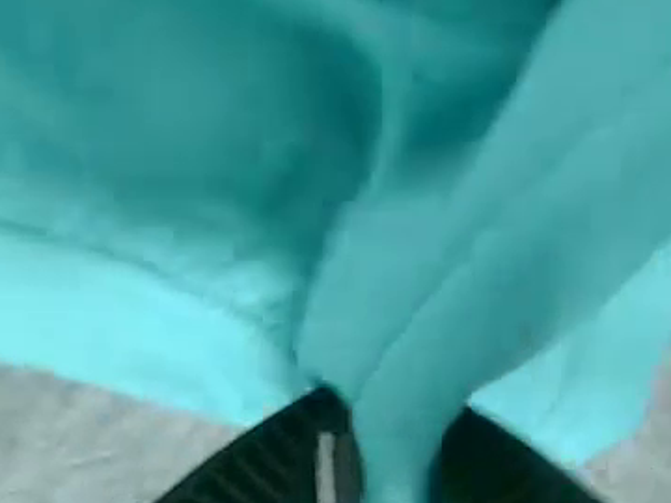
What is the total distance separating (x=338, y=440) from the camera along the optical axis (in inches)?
4.89

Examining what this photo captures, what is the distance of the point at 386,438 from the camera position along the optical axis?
129 millimetres

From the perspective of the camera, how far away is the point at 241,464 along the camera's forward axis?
0.369 ft

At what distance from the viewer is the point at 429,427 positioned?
130 mm

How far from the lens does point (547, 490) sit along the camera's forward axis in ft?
0.343

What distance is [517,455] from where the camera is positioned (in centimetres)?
11.3

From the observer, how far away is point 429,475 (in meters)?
0.126

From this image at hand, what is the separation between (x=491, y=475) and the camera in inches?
4.33

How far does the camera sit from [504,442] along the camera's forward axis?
11.7 cm
